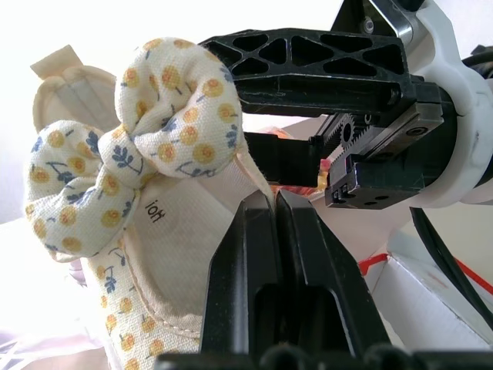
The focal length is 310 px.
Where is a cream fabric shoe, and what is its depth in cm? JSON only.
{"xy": [139, 198], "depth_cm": 9.5}
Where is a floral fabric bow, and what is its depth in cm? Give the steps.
Position in the image: (179, 109)
Edges: (34, 231), (227, 70)
Apparent size = sqrt((227 - 34)^2 + (231 - 70)^2) = 251 px
True size ≈ 6.3 cm
Depth = focal length * true size / apparent size = 310 * 6.3 / 251 = 7.8 cm
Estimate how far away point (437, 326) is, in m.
0.261
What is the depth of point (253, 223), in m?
0.073
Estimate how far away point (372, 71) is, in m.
0.086
